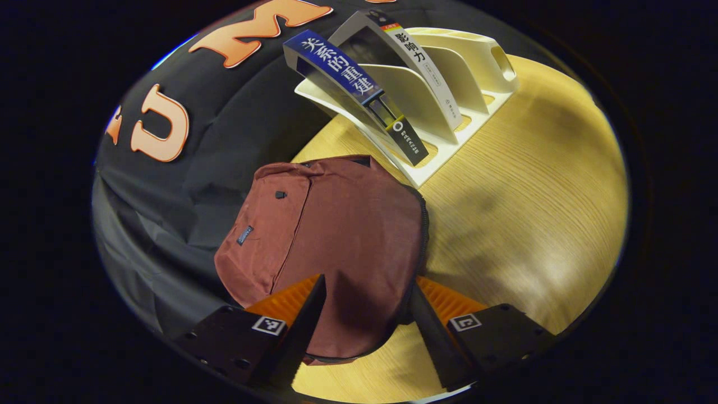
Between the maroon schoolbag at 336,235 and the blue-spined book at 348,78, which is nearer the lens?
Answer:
Depth-wise, of the blue-spined book at 348,78 and the maroon schoolbag at 336,235, the nearer is the blue-spined book.
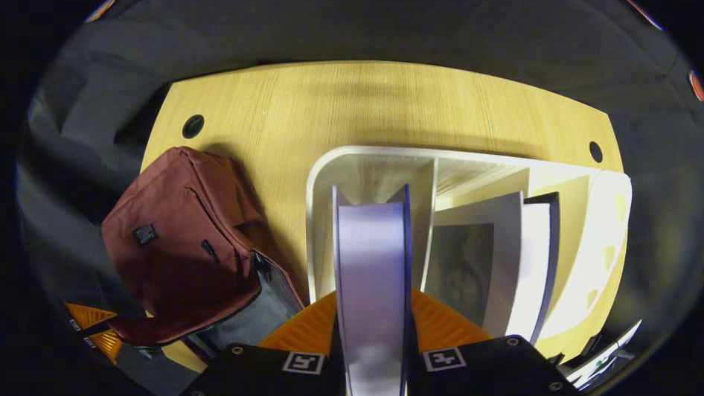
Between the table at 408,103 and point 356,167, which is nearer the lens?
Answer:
Depth-wise, of point 356,167 and the table at 408,103, the nearer is point 356,167.
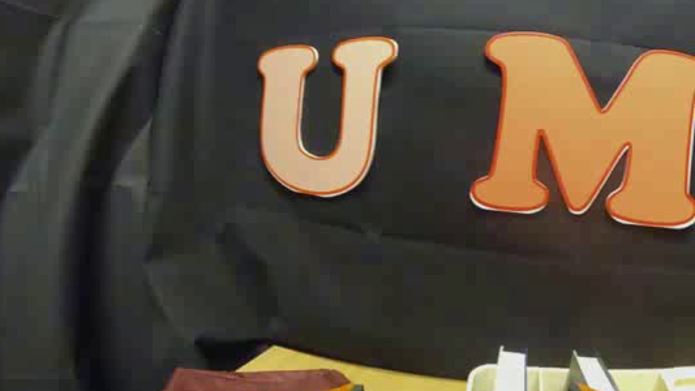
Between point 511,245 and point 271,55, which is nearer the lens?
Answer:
Depth-wise, of point 271,55 and point 511,245, the nearer is point 511,245.
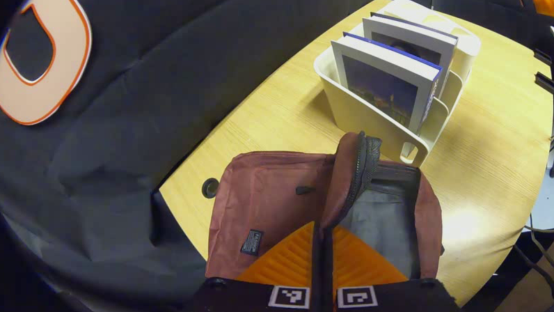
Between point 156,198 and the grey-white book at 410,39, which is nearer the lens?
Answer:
Depth-wise, of the grey-white book at 410,39 and point 156,198, the nearer is the grey-white book at 410,39.
